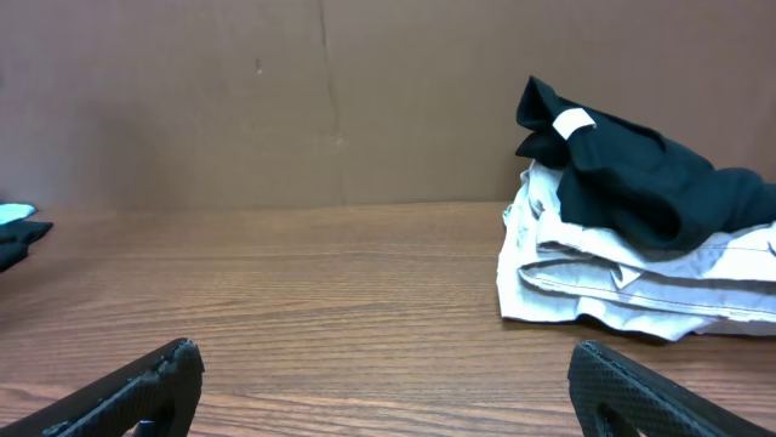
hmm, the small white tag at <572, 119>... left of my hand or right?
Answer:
Right, judging by the image.
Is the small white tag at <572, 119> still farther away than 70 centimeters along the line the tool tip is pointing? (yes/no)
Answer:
no
